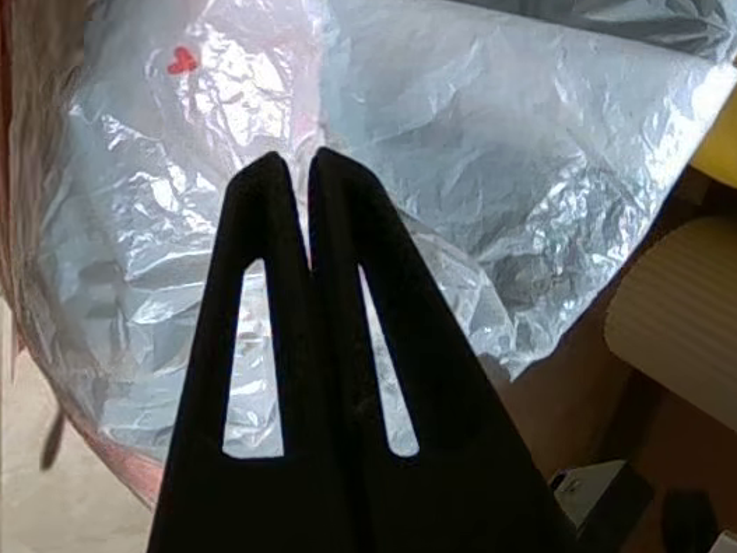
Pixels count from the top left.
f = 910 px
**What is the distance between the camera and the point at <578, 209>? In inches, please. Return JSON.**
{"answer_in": 10.8}

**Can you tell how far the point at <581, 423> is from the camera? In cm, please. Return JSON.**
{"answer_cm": 118.9}

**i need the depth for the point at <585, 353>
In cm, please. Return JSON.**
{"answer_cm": 110.6}

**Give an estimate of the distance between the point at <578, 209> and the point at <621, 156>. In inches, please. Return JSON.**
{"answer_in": 0.7}

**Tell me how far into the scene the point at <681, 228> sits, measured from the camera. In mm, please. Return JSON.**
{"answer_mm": 812}

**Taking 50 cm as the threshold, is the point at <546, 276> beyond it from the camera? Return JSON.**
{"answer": false}

